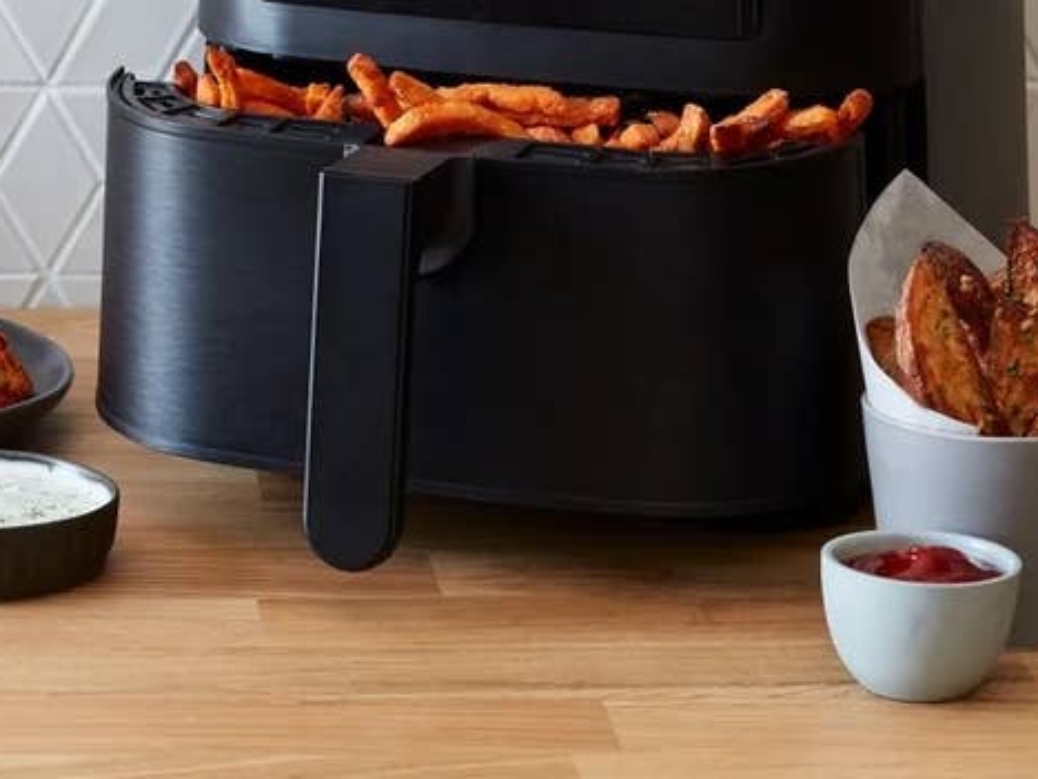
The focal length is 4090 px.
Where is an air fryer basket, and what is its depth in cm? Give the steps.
Location: (477, 320)
Opposite edges: (105, 274), (850, 360)
Apparent size = √((850 − 105)² + (360 − 274)²) = 750 px
Actual size ≈ 24.5 cm
Depth = focal length × actual size / apparent size = 4090 × 24.5 / 750 = 133.6 cm
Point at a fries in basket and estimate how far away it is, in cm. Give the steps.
Location: (520, 112)
Opposite edges: (174, 78), (852, 132)
Apparent size = √((852 − 174)² + (132 − 78)²) = 680 px
Actual size ≈ 23.1 cm
Depth = focal length × actual size / apparent size = 4090 × 23.1 / 680 = 138.9 cm
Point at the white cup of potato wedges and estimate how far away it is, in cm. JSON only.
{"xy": [1005, 418], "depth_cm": 130.5}
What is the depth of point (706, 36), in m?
1.394
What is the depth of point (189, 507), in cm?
142.3
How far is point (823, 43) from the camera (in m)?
1.392
